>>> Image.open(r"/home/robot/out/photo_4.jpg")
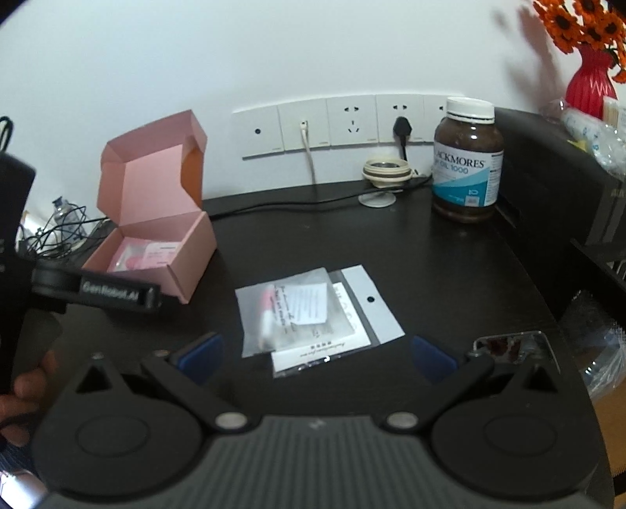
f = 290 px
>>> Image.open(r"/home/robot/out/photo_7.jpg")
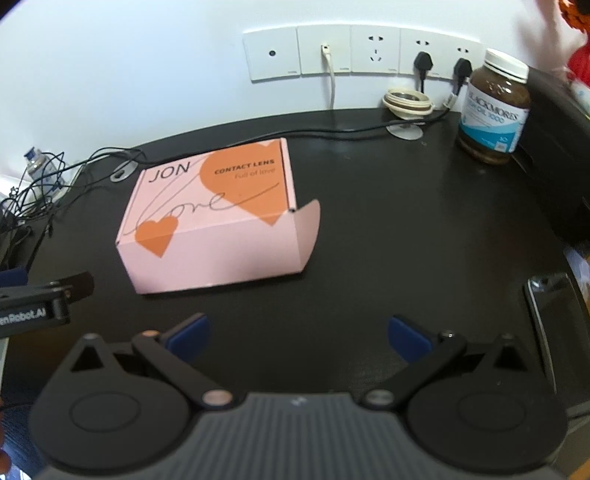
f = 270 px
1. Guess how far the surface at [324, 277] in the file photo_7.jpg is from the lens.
Roughly 23.5 cm
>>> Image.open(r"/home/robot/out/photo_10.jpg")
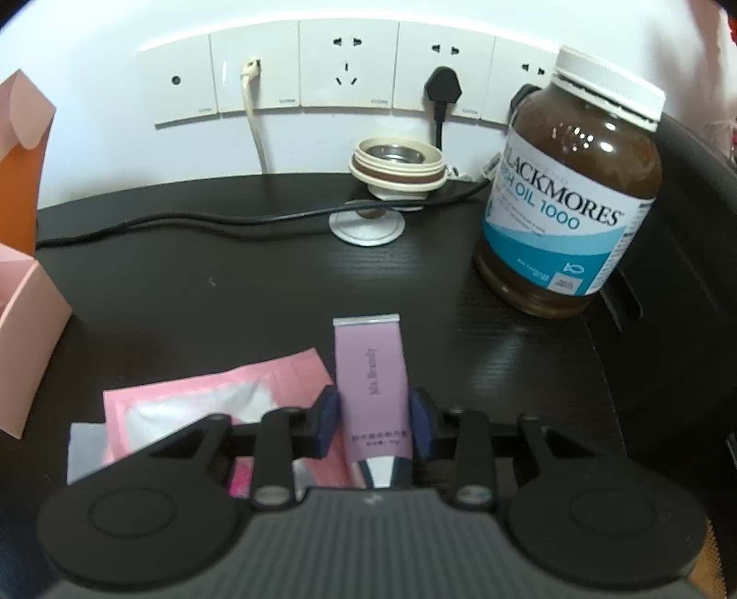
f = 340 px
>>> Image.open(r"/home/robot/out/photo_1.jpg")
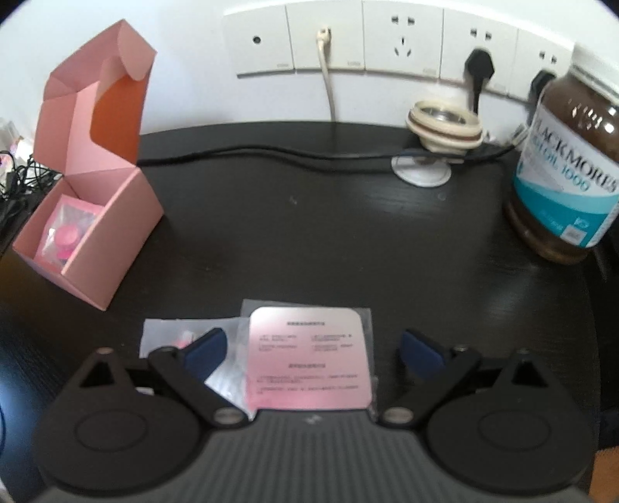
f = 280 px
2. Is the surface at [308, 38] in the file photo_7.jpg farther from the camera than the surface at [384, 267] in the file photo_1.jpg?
Yep
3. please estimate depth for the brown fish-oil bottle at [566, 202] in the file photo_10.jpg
Roughly 14.5 cm
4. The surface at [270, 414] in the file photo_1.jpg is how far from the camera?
Roughly 5.6 cm
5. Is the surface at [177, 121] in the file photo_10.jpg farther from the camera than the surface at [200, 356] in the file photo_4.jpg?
Yep
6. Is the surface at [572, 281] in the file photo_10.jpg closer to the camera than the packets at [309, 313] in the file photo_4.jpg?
Yep
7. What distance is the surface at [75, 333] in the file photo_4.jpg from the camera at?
Roughly 28.9 cm
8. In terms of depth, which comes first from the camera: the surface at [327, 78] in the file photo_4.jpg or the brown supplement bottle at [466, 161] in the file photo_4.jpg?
The brown supplement bottle at [466, 161] in the file photo_4.jpg
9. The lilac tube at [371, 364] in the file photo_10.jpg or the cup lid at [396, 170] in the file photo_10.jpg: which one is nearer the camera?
The lilac tube
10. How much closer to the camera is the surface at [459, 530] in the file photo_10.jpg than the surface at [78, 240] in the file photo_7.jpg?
26.0 cm
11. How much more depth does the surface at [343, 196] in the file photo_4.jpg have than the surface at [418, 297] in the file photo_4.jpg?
Roughly 19.3 cm
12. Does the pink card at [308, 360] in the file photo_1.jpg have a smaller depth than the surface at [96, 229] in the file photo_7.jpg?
Yep
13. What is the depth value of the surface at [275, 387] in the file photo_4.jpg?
Roughly 22.0 cm
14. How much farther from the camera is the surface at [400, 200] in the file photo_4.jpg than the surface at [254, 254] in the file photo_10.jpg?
19.4 cm
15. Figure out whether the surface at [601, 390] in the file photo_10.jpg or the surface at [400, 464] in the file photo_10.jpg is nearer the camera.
The surface at [400, 464] in the file photo_10.jpg
